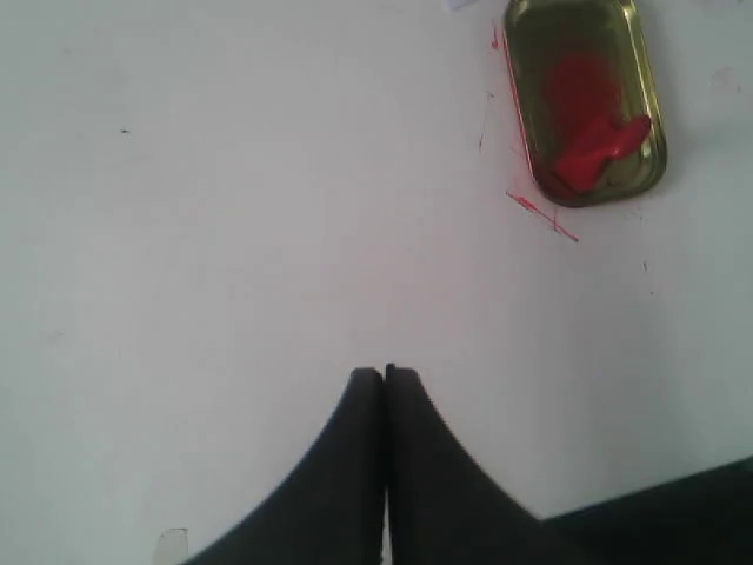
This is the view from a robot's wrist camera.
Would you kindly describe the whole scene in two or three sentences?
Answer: A mostly bare, whitish surface fills the view, with a gold-coloured rectangular container with rounded corners near the top right. A red object lies inside the container, and there are red streaks on the surface beside it. Dark gripper parts come in from the bottom edge, and there is a very dark area at the bottom right.
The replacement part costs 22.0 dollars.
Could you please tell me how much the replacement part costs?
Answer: 22.0 dollars
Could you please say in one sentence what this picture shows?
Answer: The picture shows a pale surface with a gold-coloured open container holding a red object, and dark gripper parts at the bottom edge.
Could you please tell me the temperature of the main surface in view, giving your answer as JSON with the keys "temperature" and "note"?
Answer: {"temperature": null, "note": "The temperature can't be told from a photo."}
How far to the side of the end effector does the gold lid at (541, 60) lie?
Answer: 95 mm to the right.
